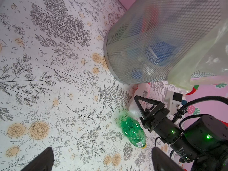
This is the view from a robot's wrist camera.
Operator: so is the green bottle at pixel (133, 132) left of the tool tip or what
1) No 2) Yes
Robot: 1)
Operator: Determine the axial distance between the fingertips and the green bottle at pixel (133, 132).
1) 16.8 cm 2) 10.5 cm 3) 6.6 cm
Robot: 1)
